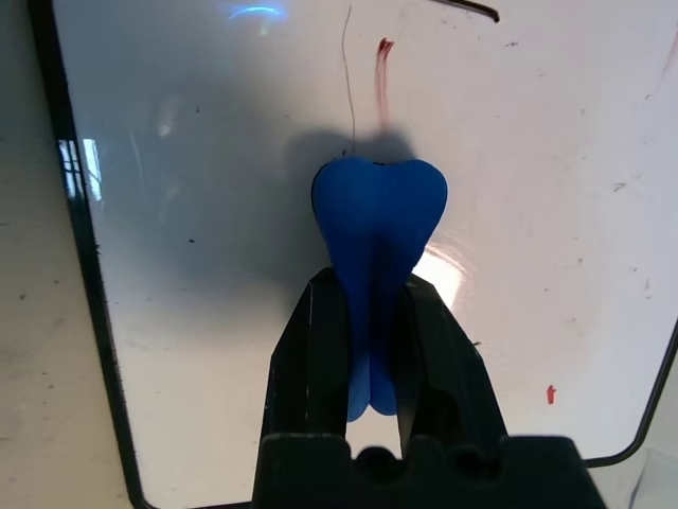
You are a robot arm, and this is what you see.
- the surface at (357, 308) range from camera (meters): 0.107
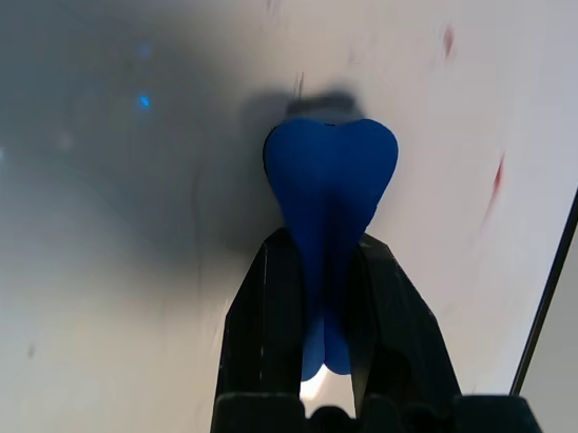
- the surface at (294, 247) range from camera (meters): 0.102
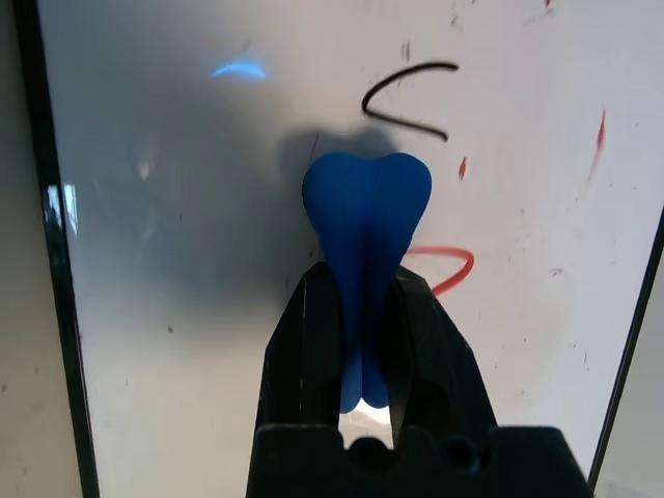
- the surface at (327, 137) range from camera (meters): 0.110
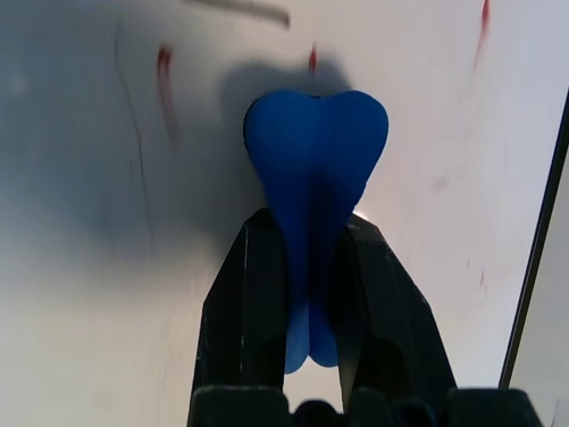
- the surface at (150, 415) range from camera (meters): 0.140
